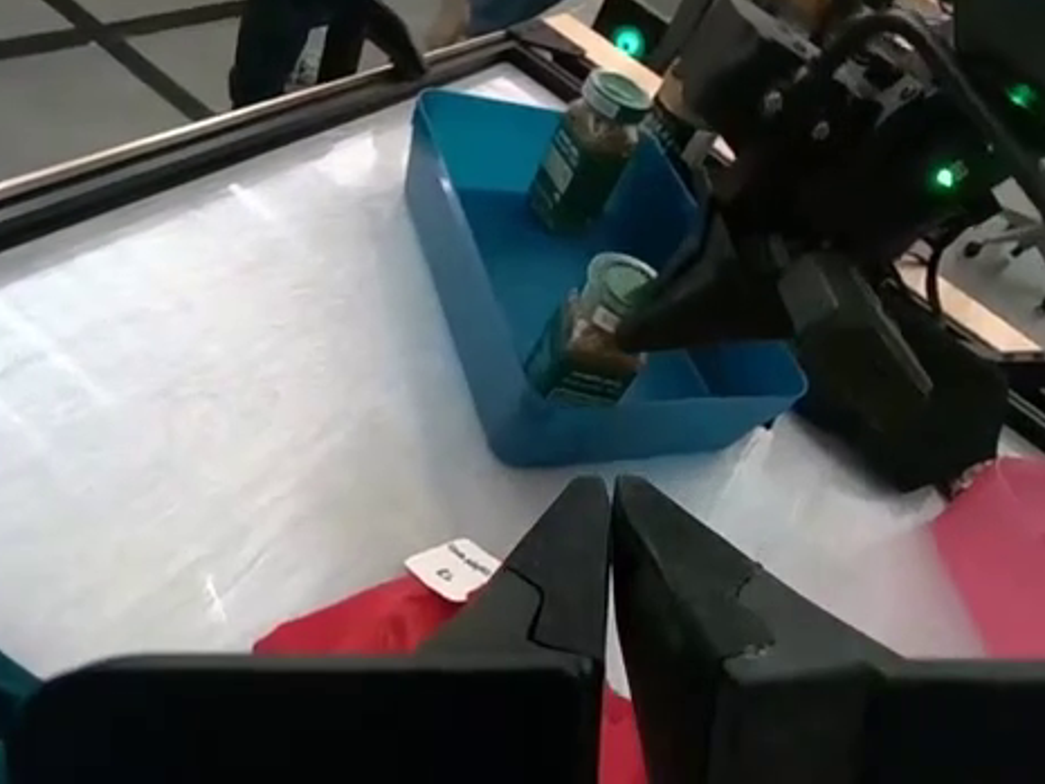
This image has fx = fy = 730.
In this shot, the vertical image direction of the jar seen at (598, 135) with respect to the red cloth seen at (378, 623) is up.
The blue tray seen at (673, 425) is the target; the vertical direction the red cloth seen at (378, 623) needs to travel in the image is up.
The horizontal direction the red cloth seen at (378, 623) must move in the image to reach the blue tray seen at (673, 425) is right.
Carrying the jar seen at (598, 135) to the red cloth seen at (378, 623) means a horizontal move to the left in the frame.
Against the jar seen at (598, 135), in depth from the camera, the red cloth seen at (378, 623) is closer.
